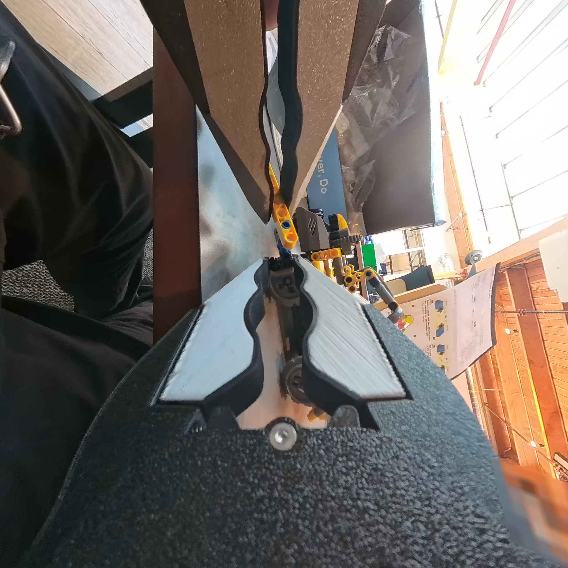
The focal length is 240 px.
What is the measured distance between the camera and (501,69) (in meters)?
4.86

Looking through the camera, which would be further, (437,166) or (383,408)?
(437,166)

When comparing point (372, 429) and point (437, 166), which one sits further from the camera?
point (437, 166)

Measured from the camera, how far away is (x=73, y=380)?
17.2cm

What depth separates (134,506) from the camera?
0.137 ft

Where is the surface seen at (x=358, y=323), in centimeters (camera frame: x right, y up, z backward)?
(2.8, -1.4, -8.8)

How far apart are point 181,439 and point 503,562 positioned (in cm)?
5.8

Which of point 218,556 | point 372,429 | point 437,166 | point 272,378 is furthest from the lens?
point 437,166

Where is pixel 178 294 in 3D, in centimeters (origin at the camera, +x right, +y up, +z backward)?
(-5.3, -0.5, -12.0)

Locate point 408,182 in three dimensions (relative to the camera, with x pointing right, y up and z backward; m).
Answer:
(0.185, 0.150, -0.353)

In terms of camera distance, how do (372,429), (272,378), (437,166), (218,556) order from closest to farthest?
(218,556), (372,429), (272,378), (437,166)

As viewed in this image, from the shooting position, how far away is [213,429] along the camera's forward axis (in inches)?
2.21

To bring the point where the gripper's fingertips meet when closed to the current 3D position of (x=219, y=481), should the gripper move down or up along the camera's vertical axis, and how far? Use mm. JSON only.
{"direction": "down", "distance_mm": 51}

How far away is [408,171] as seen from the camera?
0.35 metres

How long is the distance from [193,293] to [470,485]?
11.4 cm

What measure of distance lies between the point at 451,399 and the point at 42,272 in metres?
0.85

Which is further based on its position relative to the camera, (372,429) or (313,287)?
(313,287)

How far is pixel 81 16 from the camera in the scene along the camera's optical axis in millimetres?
750

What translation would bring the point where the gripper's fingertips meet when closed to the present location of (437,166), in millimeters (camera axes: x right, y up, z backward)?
(212, 148, -176)

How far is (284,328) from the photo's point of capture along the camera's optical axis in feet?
0.69

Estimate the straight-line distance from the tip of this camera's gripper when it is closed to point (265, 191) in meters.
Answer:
0.05

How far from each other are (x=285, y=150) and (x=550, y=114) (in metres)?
6.77

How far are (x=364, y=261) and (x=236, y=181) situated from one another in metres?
2.10

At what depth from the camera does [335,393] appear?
0.07 m

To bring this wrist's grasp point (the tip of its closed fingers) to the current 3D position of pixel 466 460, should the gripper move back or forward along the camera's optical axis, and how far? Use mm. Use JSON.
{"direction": "back", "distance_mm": 101}

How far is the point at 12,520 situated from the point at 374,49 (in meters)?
0.56

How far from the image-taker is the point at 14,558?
0.12 m
